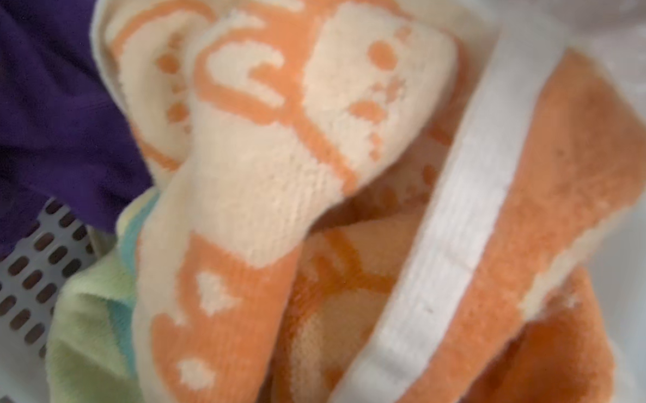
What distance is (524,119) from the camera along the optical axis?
83 millimetres

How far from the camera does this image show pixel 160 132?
10.1 centimetres

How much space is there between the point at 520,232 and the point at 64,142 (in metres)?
0.145

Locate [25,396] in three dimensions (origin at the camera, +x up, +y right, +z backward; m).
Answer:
(-0.079, -0.128, -0.131)

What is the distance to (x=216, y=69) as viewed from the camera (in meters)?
0.075

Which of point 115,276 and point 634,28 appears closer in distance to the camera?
point 115,276

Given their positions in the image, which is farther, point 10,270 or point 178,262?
point 10,270

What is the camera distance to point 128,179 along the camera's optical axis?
0.136 metres

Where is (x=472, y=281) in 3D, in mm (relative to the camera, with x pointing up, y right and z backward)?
(-15, 28, -79)

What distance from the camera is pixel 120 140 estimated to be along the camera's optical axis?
0.133 m

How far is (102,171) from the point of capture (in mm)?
132

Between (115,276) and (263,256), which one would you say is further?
(115,276)

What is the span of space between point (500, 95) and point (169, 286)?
0.077 m

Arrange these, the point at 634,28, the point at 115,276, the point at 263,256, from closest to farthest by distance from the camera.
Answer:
the point at 263,256, the point at 115,276, the point at 634,28

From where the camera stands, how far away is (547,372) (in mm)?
125

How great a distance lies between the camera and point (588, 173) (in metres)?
0.086

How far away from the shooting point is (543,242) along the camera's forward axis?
83mm

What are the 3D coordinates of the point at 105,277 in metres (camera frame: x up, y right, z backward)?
(-0.027, -0.084, -0.128)

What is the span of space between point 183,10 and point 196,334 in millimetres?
82

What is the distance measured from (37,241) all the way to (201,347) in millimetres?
139

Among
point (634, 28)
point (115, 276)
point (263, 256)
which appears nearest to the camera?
point (263, 256)

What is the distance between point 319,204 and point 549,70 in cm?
5.1

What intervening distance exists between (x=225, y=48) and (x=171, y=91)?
0.033 m
